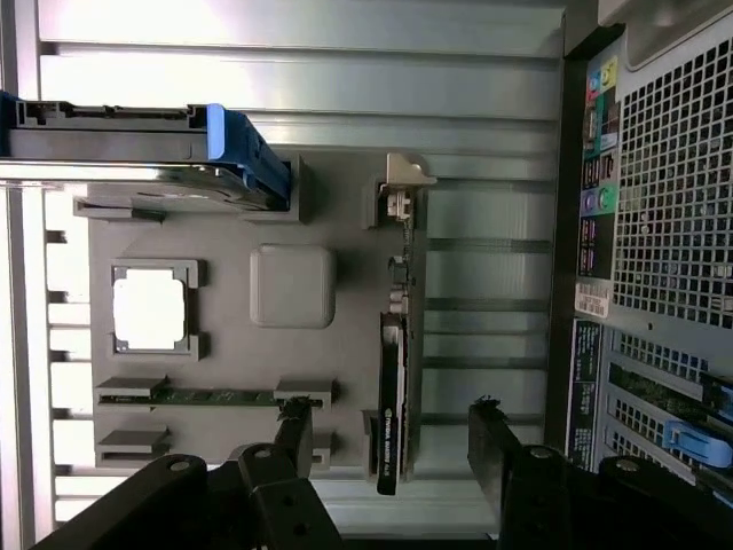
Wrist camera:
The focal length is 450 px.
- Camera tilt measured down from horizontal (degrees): 86
